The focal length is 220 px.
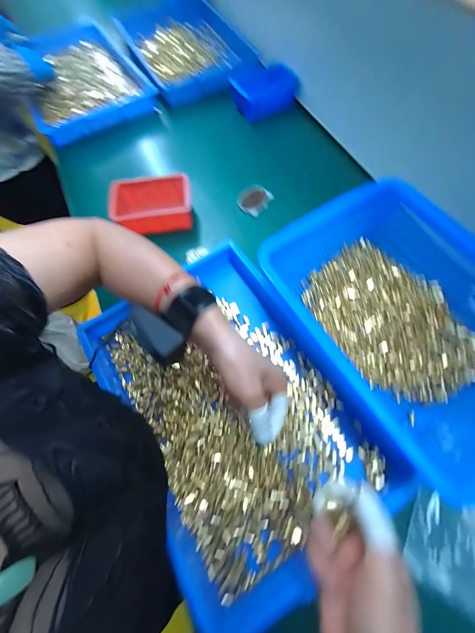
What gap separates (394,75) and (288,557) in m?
1.400

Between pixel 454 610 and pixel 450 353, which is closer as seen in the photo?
pixel 454 610

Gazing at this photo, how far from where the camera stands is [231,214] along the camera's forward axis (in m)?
1.112

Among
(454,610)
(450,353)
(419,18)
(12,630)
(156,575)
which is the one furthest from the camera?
(419,18)

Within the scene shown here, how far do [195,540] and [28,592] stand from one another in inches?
8.23

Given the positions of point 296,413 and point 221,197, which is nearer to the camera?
point 296,413

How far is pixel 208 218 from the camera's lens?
42.40 inches

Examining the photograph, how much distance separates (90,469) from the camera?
0.158 metres

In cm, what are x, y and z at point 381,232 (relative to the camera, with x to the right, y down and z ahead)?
(26.5, -15.5, 41.2)

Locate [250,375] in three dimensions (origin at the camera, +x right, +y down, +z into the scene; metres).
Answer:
(0.012, 0.055, 0.206)

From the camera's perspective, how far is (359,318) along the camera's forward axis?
351 mm

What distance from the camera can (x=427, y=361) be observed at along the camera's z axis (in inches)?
13.00

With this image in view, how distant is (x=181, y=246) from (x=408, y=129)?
3.873 ft

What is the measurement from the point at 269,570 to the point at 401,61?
1423 mm

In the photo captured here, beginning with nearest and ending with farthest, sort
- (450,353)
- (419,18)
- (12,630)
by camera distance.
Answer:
(12,630) < (450,353) < (419,18)

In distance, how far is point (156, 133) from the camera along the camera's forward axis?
63.3 centimetres

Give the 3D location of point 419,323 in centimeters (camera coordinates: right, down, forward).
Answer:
(27.7, 1.1, 34.1)

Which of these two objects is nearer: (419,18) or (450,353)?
(450,353)

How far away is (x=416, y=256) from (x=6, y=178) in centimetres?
97.6

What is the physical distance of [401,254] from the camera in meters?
0.419

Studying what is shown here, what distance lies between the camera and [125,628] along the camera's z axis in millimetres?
143

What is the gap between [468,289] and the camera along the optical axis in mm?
382

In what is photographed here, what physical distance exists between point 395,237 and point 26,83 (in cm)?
88.4
